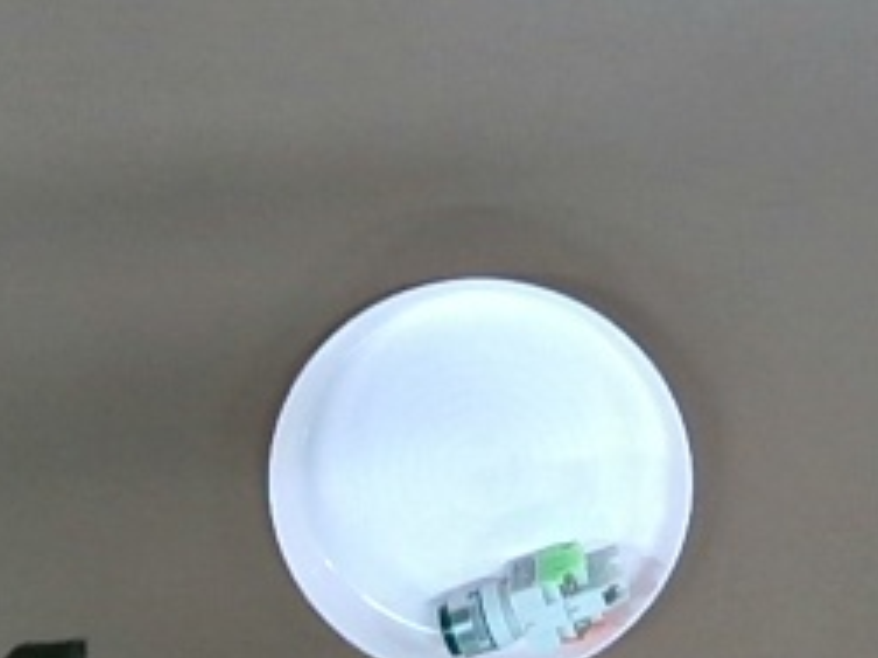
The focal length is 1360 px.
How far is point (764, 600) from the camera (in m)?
0.61
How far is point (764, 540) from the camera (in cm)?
60.9
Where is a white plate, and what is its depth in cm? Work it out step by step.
Pixel: (480, 425)
Endpoints: (271, 481), (690, 481)
Size in pixels = 690 − 271 = 419 px
Real size ≈ 18.2 cm
Distance = focal length × real size / size in pixels = 1360 × 18.2 / 419 = 59.1 cm
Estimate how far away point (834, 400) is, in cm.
60.1
